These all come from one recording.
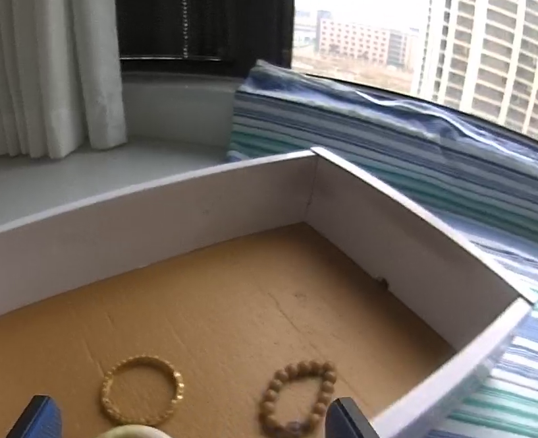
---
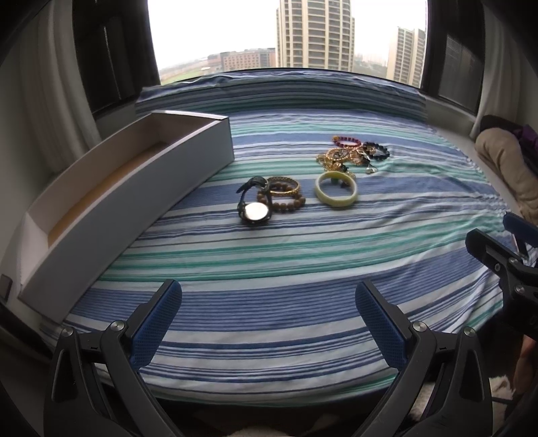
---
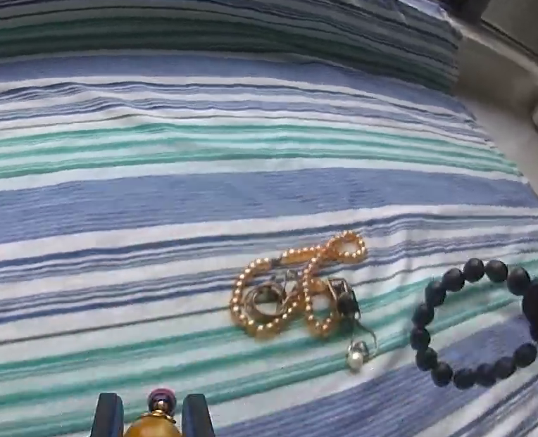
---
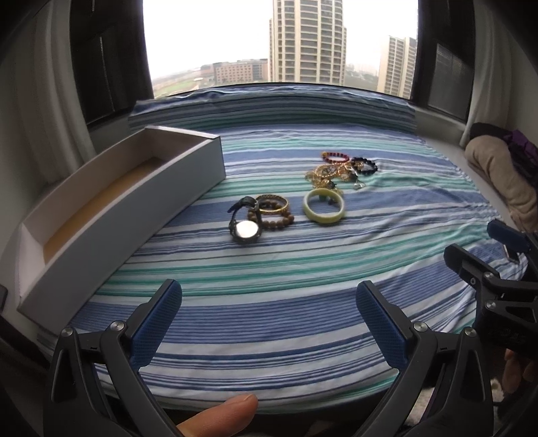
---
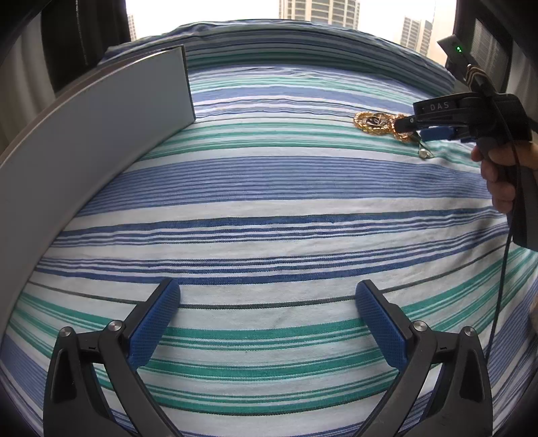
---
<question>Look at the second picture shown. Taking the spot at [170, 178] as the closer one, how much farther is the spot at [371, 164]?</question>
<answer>approximately 9 cm</answer>
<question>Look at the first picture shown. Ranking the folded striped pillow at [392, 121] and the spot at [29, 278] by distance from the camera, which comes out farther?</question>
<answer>the folded striped pillow at [392, 121]</answer>
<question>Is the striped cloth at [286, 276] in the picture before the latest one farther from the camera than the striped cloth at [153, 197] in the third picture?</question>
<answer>no</answer>
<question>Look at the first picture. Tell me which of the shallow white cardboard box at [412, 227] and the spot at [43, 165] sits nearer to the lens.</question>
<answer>the shallow white cardboard box at [412, 227]</answer>
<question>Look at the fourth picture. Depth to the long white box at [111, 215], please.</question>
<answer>approximately 23 cm</answer>
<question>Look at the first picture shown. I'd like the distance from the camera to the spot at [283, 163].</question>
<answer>approximately 45 cm</answer>
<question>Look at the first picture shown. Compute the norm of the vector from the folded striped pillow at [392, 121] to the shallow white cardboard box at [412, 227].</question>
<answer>approximately 28 cm</answer>
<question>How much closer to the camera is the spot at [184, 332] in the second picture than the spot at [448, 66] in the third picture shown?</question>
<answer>53 cm</answer>
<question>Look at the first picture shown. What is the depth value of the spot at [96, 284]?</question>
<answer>approximately 38 cm</answer>
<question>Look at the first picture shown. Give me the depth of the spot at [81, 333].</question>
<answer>approximately 32 cm</answer>
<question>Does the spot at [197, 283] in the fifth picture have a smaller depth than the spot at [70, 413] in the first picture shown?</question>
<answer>yes</answer>
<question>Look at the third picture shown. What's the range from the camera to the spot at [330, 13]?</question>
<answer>approximately 56 cm</answer>
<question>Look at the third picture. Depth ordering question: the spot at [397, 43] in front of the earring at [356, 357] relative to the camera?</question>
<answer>no</answer>
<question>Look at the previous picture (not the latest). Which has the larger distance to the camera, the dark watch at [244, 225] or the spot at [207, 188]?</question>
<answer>the spot at [207, 188]</answer>
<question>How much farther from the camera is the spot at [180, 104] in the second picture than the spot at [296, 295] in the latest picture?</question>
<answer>48 cm</answer>
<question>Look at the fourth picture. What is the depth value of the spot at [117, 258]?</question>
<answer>approximately 26 cm</answer>
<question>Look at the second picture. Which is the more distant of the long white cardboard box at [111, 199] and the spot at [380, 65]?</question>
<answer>the spot at [380, 65]</answer>
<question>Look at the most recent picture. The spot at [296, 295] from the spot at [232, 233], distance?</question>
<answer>approximately 5 cm</answer>
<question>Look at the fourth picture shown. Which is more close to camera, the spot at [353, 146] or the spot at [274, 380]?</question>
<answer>the spot at [274, 380]</answer>
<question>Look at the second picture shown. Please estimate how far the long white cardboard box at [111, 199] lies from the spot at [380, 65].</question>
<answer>approximately 107 cm</answer>
